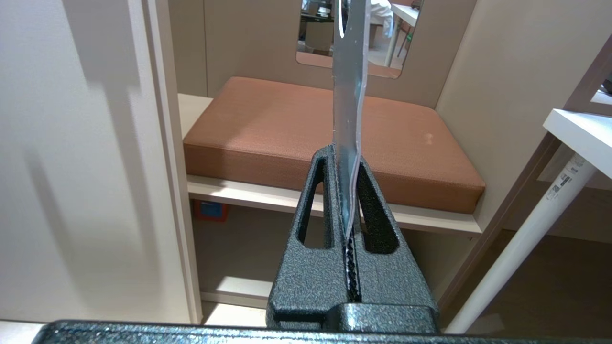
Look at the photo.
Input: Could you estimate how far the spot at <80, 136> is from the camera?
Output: 47.7 cm
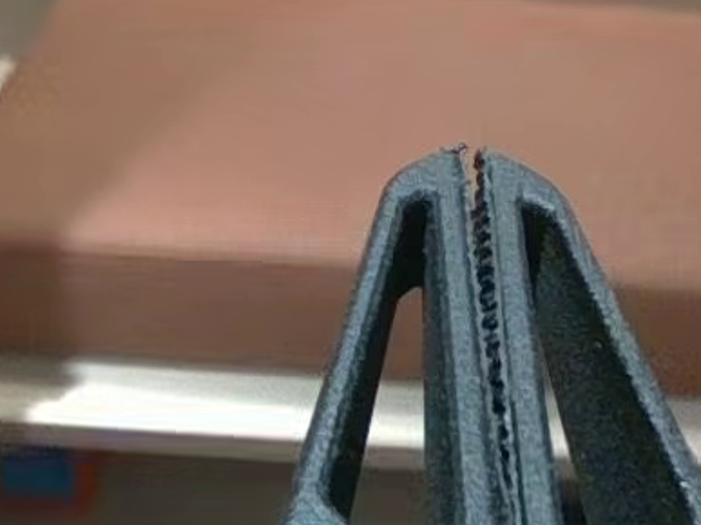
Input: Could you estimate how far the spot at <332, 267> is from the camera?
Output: 68.1 cm
